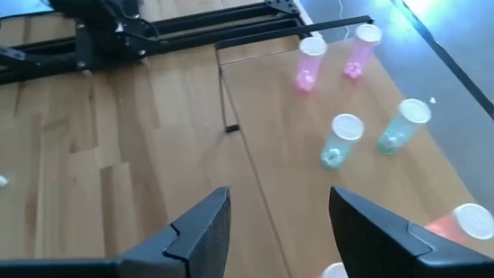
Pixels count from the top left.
> If the gripper's shell got scuffed by the white cap at x=476, y=221, which side, right or left in the camera's view, would the scuff least likely be on?
left
> With a barrier placed midway between the white cap at x=476, y=221 and the pale blue-green medicine bottle at x=346, y=134, which side of it in the image, right or left, would the arm reach to grab the white cap at x=476, y=221?
right
> After mirroring the image top-to-bottom, which would appear higher, the white cap at x=476, y=221 or the pale blue-green medicine bottle at x=346, y=134?
the white cap
